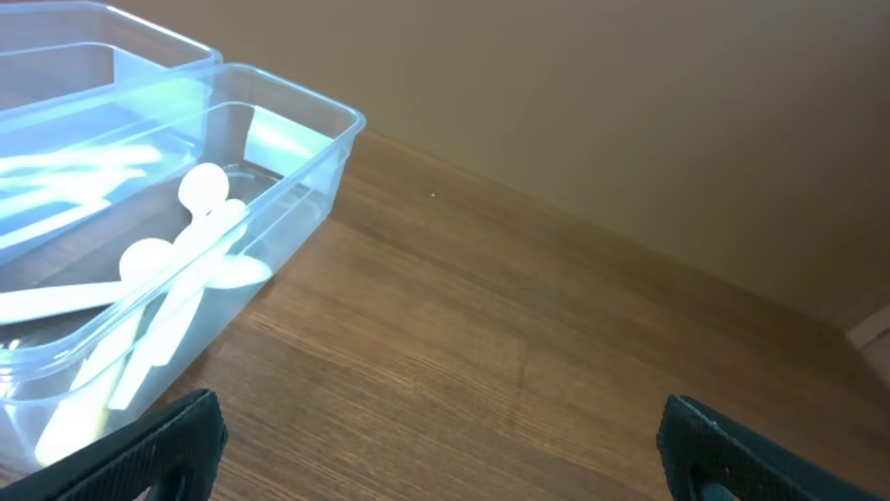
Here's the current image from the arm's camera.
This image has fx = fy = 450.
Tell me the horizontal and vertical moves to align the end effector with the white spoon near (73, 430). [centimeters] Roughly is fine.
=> Left by 17 cm / down by 9 cm
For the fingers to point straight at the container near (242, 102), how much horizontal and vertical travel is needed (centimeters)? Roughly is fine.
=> Left by 18 cm / up by 2 cm
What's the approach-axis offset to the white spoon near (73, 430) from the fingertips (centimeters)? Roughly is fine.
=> 8 cm
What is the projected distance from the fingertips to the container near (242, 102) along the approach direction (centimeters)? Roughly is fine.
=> 35 cm
